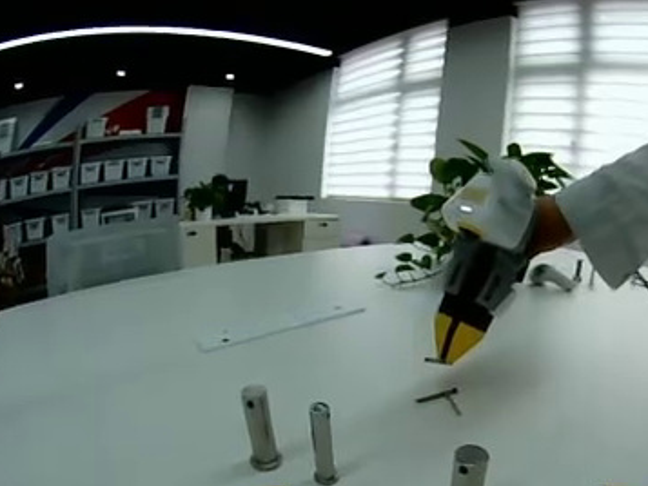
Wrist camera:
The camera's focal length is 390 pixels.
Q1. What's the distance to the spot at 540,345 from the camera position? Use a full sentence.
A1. The camera is separated from the spot at 540,345 by 0.47 metres.

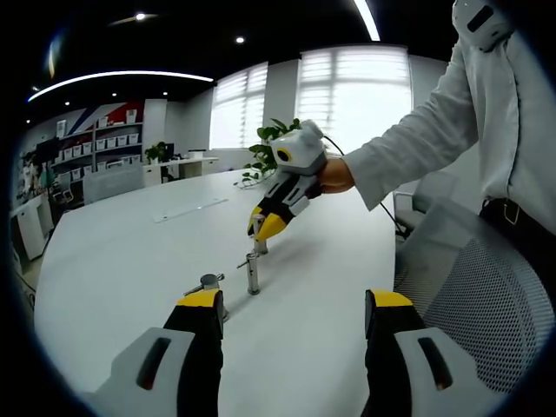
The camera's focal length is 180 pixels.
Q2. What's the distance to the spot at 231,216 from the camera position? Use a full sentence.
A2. The camera is separated from the spot at 231,216 by 0.50 metres.

